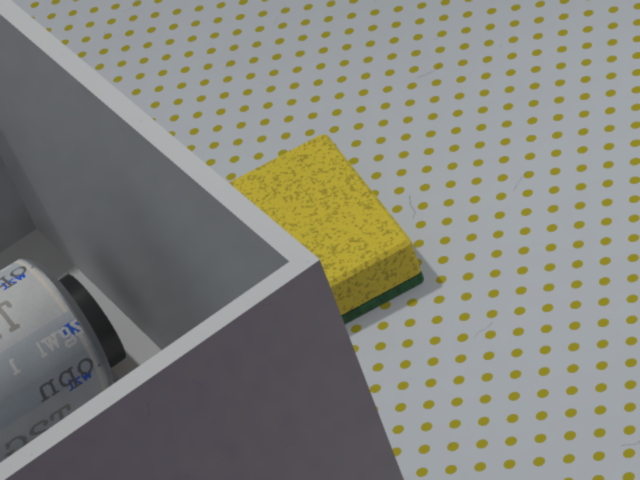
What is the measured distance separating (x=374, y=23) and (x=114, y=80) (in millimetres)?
155

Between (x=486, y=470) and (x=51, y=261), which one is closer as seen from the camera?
(x=486, y=470)

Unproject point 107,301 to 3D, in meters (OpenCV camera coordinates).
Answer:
(-0.110, 0.032, 1.232)

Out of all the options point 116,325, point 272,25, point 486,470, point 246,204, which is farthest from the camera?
point 272,25

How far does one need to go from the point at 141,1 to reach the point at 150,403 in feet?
1.913

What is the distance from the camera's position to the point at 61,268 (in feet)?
4.133

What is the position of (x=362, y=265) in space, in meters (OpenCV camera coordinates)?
(0.021, 0.012, 1.160)

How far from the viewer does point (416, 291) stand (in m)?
1.180

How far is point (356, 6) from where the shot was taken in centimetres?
135.8

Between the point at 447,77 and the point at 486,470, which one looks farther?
the point at 447,77

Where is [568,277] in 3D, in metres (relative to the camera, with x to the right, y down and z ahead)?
(0.121, 0.018, 1.158)

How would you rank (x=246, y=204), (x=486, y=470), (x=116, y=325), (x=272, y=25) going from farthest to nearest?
1. (x=272, y=25)
2. (x=116, y=325)
3. (x=486, y=470)
4. (x=246, y=204)

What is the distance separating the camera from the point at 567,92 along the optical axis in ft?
4.119

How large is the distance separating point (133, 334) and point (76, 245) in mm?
56

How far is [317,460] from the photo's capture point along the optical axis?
93.9 cm

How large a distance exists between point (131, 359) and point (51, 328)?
17.7cm

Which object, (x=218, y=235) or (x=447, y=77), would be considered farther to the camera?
(x=447, y=77)

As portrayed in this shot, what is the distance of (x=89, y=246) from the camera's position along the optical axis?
119.5 cm

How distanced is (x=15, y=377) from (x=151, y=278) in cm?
12.0

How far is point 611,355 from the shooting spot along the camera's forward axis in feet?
3.656

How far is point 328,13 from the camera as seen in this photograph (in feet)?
4.462

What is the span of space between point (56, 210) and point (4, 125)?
5.2 cm

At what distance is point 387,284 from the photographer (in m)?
1.172
